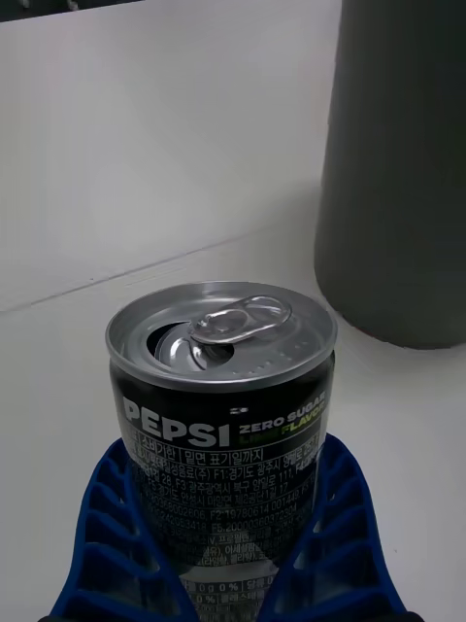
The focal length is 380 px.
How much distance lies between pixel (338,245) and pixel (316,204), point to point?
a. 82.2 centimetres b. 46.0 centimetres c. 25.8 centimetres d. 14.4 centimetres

d. 14.4 centimetres

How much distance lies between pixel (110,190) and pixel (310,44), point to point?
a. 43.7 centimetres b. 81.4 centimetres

a. 43.7 centimetres

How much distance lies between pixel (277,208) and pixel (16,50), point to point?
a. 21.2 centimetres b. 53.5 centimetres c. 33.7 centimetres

b. 53.5 centimetres

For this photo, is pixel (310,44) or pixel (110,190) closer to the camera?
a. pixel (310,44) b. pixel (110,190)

b. pixel (110,190)

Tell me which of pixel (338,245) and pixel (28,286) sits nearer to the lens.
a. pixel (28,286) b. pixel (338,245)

b. pixel (338,245)

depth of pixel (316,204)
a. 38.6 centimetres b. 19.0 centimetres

a. 38.6 centimetres

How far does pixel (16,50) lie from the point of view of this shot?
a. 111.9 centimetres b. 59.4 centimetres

b. 59.4 centimetres

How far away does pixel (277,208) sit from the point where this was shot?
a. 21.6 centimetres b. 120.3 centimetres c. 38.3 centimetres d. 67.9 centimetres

c. 38.3 centimetres

